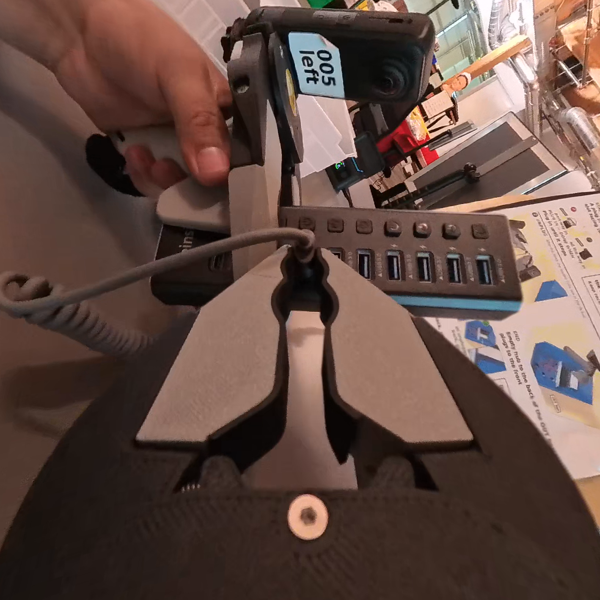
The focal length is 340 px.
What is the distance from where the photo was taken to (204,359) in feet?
0.271

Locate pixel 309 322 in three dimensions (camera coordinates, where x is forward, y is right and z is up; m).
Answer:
(0.381, 0.012, -0.023)

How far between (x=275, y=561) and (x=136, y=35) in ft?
0.682

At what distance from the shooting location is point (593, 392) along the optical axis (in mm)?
332

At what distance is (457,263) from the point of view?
153 mm

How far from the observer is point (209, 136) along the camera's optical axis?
15.1cm

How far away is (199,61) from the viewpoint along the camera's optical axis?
0.526ft

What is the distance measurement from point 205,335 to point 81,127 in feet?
0.713

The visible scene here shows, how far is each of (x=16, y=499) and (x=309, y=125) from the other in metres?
0.361

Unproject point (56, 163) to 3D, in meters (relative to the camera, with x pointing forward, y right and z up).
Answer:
(0.201, -0.143, 0.081)

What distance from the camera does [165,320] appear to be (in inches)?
8.98

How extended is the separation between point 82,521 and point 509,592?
0.061 meters

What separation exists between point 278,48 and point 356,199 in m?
0.556

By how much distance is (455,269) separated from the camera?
0.497 feet

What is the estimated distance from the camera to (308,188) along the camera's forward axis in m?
0.511

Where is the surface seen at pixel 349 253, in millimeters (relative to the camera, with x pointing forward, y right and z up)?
(155, 23, 22)

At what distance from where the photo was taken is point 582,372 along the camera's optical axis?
33.9 centimetres

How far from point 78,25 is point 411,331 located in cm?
21.0
